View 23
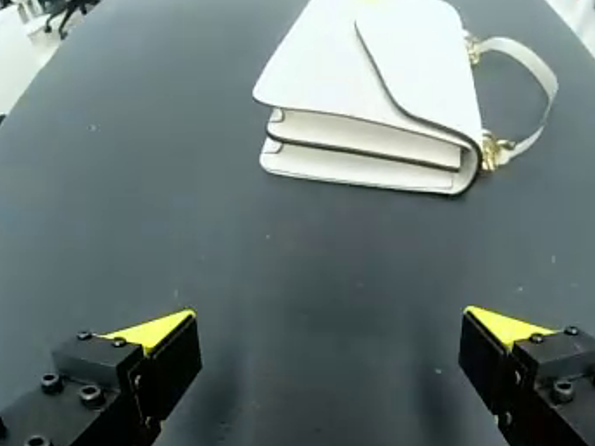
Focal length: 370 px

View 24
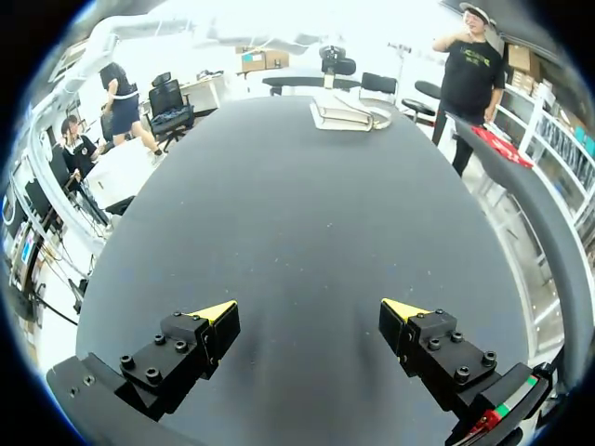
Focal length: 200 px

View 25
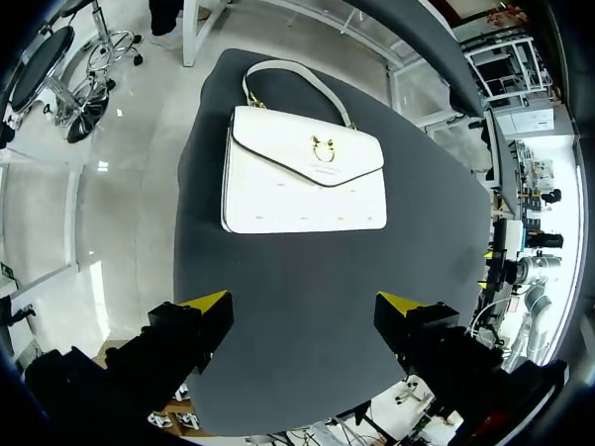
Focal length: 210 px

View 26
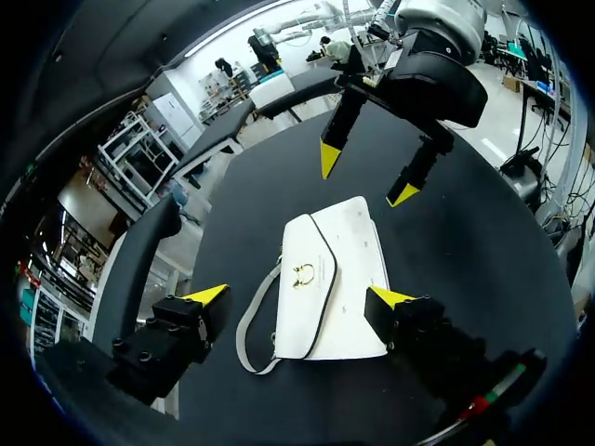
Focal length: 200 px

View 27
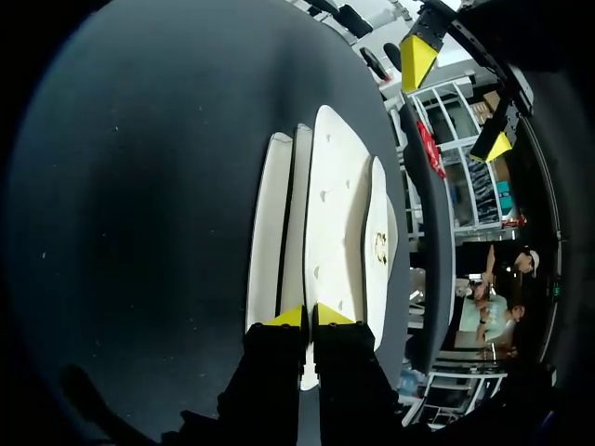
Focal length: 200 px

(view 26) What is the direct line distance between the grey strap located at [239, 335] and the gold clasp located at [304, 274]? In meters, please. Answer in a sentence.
A string stretched from the grey strap located at [239, 335] to the gold clasp located at [304, 274] would measure 0.160 metres.
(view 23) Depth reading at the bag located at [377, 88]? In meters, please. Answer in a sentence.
Along the camera's viewing axis, the bag located at [377, 88] is 0.192 metres out.
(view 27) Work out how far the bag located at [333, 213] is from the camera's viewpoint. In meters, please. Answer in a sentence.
The range from the camera to the bag located at [333, 213] is 0.128 metres.
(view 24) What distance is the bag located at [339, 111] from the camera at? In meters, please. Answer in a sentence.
The camera is separated from the bag located at [339, 111] by 0.396 metres.
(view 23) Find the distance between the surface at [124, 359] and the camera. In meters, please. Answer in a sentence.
Along the camera's viewing axis, the surface at [124, 359] is 0.074 metres out.
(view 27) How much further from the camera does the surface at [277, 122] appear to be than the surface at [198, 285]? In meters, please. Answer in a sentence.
The distance from the camera to the surface at [277, 122] minus the distance to the surface at [198, 285] comes out to 0.063 metres.
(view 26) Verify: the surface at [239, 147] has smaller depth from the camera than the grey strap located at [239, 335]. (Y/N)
N
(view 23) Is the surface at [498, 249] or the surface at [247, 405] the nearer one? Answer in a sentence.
Between the surface at [498, 249] and the surface at [247, 405], the one more in the foreground is the surface at [247, 405].
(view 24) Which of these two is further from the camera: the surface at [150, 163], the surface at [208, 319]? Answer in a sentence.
When the surface at [150, 163] and the surface at [208, 319] are compared by camera distance, the farther is the surface at [150, 163].
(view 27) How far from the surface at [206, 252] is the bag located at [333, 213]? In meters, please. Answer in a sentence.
distance from the bag located at [333, 213] to the surface at [206, 252] is roughly 0.089 metres
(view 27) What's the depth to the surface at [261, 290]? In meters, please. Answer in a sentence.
The surface at [261, 290] has a depth from the camera of 0.134 metres.
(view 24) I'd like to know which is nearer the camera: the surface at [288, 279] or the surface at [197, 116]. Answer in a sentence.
Between the surface at [288, 279] and the surface at [197, 116], the lens is nearest to the surface at [288, 279].
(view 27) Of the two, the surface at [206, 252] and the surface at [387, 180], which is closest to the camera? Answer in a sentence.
Of the two, the surface at [206, 252] and the surface at [387, 180], the one nearest the camera is the surface at [206, 252].
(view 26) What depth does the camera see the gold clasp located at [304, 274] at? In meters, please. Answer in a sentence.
From the lens, the gold clasp located at [304, 274] is about 0.234 metres away.
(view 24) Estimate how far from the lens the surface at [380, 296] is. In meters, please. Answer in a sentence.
The surface at [380, 296] sits 0.183 metres from the camera.
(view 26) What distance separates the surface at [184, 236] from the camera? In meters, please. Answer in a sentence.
Seen from the camera, the surface at [184, 236] lies at a depth of 2.297 metres.
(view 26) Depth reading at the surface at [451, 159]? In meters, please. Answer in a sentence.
Relative to the camera, the surface at [451, 159] sits at a depth of 0.296 metres.
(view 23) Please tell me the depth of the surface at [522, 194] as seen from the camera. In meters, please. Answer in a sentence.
The camera is separated from the surface at [522, 194] by 0.217 metres.
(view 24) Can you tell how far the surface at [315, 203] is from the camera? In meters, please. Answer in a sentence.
The camera depth at the surface at [315, 203] is 0.259 metres.
